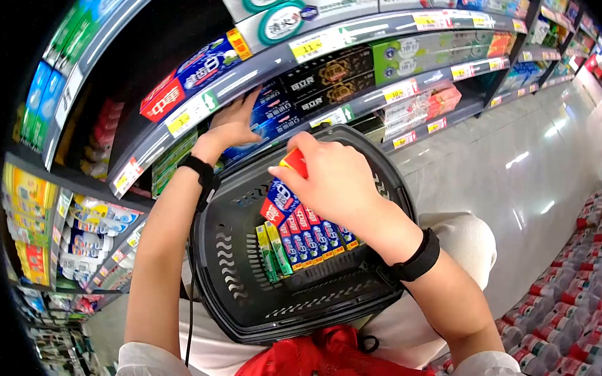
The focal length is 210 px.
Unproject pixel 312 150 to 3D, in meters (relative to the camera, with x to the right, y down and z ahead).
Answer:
(0.011, -0.038, 0.209)

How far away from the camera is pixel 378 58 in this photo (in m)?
0.35

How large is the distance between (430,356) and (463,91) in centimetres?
90.5

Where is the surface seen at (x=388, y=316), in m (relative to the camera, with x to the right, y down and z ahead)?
(0.140, 0.211, 0.282)

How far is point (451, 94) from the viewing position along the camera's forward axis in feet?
1.80

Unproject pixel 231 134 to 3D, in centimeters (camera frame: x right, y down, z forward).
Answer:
(-11.8, -9.1, 34.1)

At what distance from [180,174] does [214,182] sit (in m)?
0.09

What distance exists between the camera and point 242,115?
367 millimetres

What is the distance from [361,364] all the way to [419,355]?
10.1 cm

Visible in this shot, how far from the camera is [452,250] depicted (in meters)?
0.21

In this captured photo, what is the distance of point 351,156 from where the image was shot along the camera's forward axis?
0.21 m

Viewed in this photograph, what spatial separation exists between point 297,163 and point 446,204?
0.68 m

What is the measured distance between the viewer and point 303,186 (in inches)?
8.47

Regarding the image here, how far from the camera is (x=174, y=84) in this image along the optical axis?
24.5 centimetres

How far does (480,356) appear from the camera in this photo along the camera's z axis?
4.09 inches

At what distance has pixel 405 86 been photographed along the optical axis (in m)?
0.42
